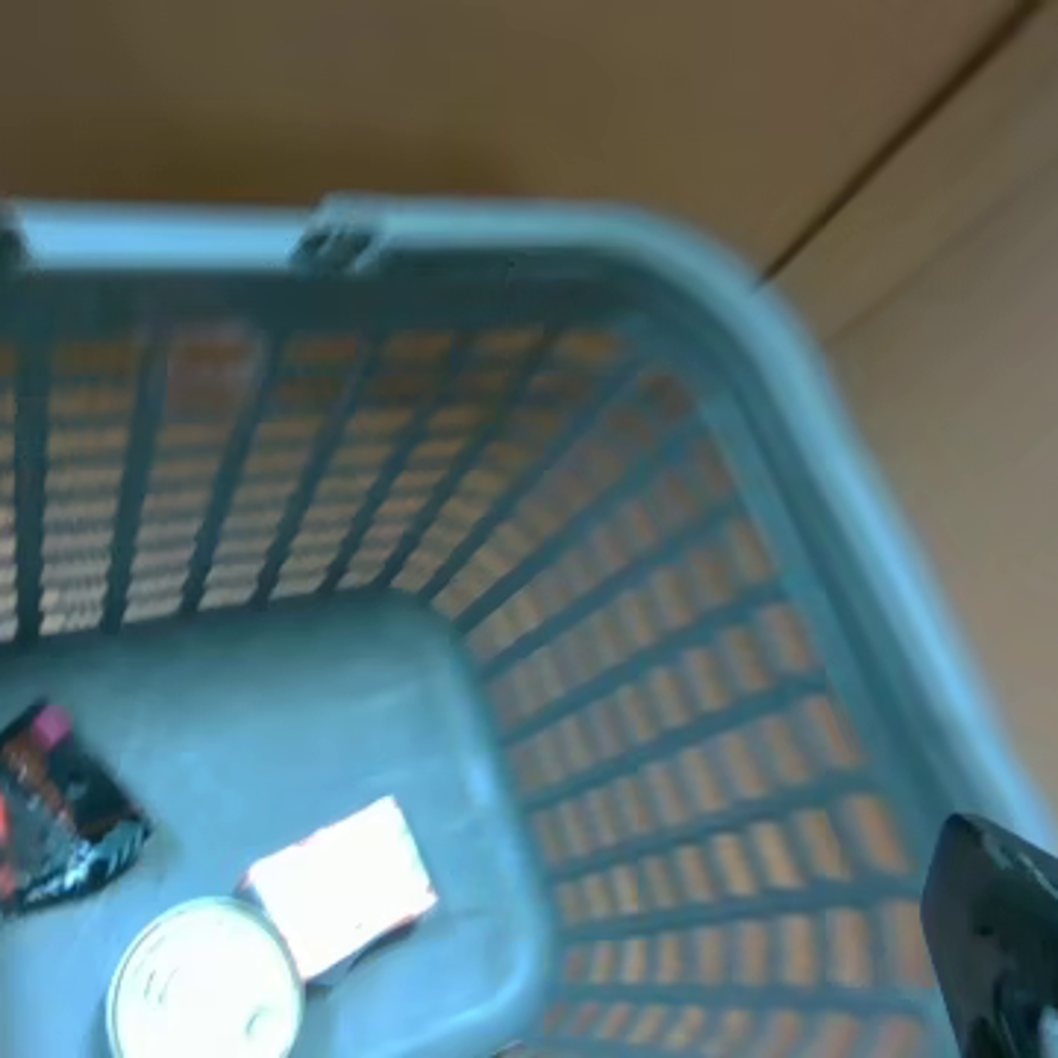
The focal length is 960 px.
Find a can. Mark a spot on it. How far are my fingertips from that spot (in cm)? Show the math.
Where the fingertips would meet: at (441, 868), depth ≈ 9.5 cm
Can: at (204, 985), depth ≈ 38.7 cm
Ahead = object depth − fingertip depth = 38.7 − 9.5 = 29.2 cm
Right of the fingertips ≈ -10.0 cm
Down from the fingertips ≈ 15.2 cm
Distance = √(ahead² + right² + down²) = √(29.2² + (-10.0)² + 15.2²) = 34.4 cm
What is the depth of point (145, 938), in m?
0.392
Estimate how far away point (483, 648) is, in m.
0.499
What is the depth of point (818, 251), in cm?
62.6
